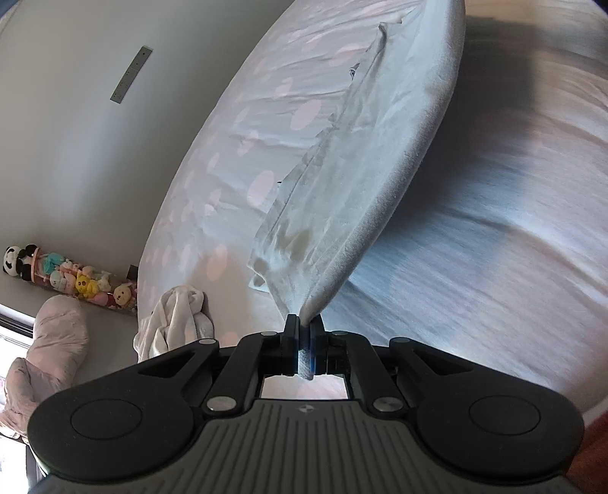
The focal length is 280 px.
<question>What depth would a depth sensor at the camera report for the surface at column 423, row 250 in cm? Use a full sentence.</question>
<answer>Seen from the camera, the surface at column 423, row 250 lies at a depth of 22 centimetres.</answer>
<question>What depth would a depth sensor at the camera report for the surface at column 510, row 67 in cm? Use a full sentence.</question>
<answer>Seen from the camera, the surface at column 510, row 67 lies at a depth of 18 centimetres.</answer>
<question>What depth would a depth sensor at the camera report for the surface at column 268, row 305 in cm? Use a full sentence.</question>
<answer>Seen from the camera, the surface at column 268, row 305 lies at a depth of 35 centimetres.</answer>
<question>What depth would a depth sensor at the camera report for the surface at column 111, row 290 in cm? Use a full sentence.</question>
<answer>Seen from the camera, the surface at column 111, row 290 lies at a depth of 176 centimetres.</answer>
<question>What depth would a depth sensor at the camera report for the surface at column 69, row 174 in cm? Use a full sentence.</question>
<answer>Seen from the camera, the surface at column 69, row 174 lies at a depth of 141 centimetres.</answer>
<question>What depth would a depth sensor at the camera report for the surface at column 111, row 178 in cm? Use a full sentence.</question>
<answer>Seen from the camera, the surface at column 111, row 178 lies at a depth of 160 centimetres.</answer>
